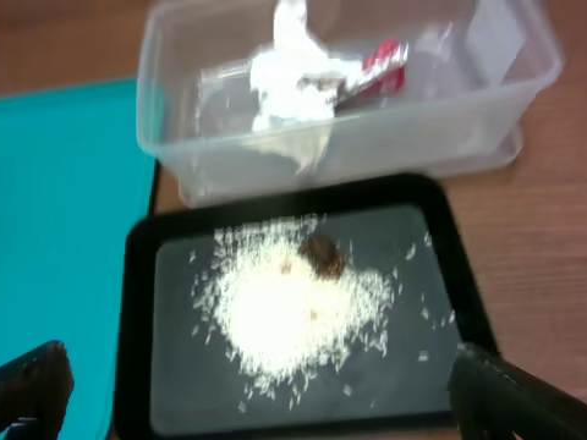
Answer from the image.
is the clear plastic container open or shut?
it's open at the top.
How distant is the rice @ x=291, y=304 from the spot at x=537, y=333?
roughly 18.5 cm
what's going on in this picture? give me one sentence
a black tray with a pile of small white grains and a little brown clump sits on a wooden surface, next to a see-through plastic container holding some white and red stuff and a flat teal item on the left.
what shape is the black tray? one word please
rectangular
